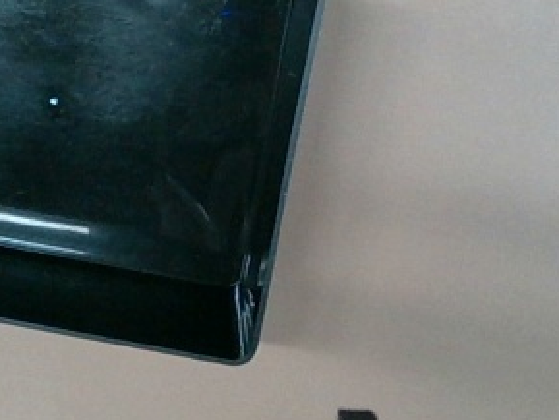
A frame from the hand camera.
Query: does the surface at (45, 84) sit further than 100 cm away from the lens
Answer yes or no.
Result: no
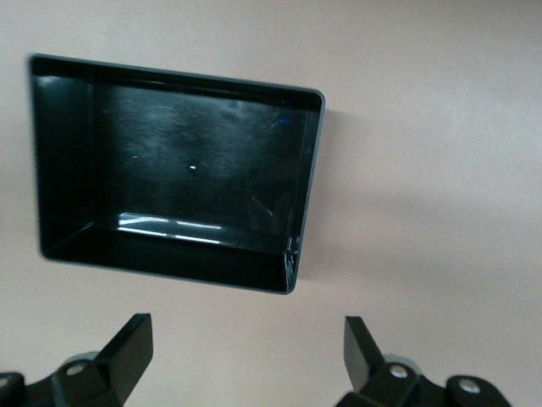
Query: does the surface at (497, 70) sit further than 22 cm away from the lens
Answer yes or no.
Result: yes
